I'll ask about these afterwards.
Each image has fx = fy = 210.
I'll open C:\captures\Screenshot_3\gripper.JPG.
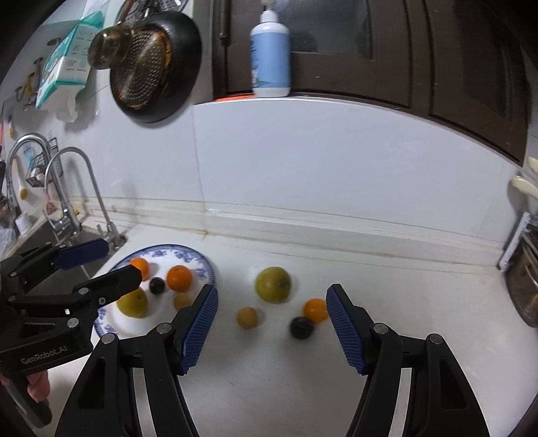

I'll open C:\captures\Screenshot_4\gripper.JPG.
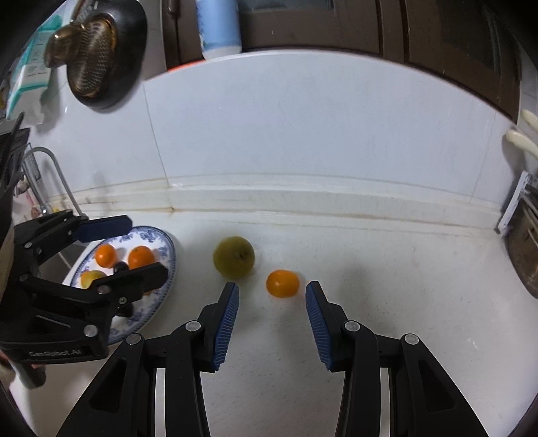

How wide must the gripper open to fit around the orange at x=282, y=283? About 3.7 cm, judging by the image.
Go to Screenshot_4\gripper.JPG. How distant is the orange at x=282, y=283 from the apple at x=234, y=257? 5.9 cm or so.
